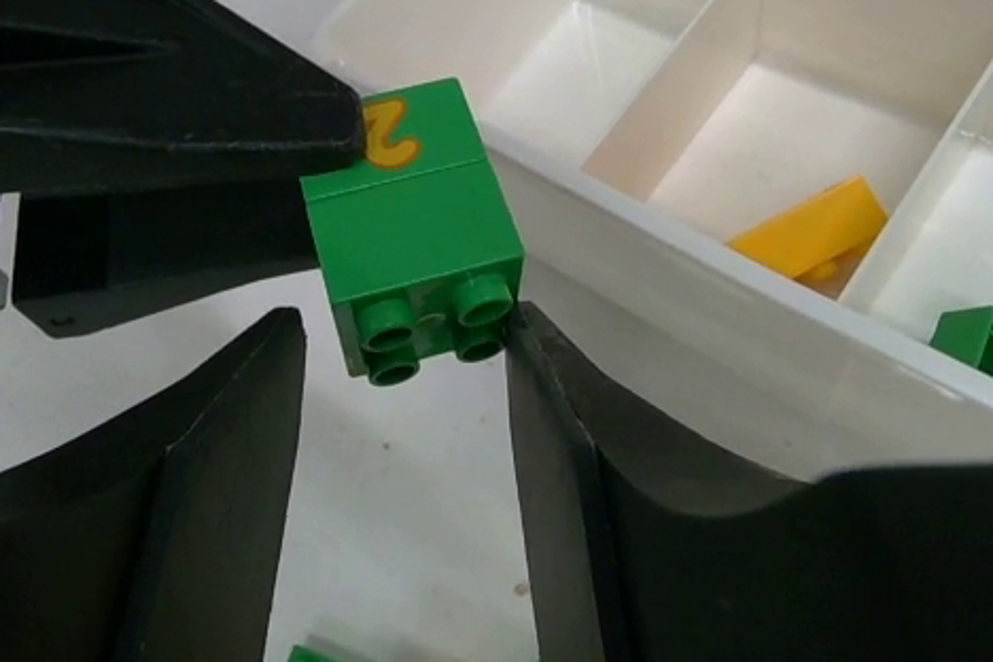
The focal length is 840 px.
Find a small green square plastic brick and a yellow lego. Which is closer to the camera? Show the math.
Small green square plastic brick: pixel (983, 338), depth ≈ 23.3 cm
Yellow lego: pixel (803, 242), depth ≈ 26.2 cm
Depths: 23.3 < 26.2
Closer: small green square plastic brick
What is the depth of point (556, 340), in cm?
12.4
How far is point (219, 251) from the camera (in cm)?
16.8
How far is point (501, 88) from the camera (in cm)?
37.8
